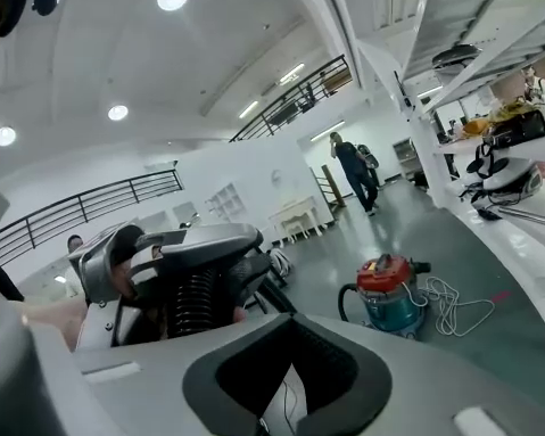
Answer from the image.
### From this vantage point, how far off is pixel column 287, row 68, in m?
Approx. 6.15 metres.

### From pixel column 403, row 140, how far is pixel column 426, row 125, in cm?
Approx. 370 centimetres.

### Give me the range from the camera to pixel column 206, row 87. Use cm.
Approx. 558 centimetres.

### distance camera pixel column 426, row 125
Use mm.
Approx. 1371 millimetres.

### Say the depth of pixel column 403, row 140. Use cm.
Approx. 408 centimetres.

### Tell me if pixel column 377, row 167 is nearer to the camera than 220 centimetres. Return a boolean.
False

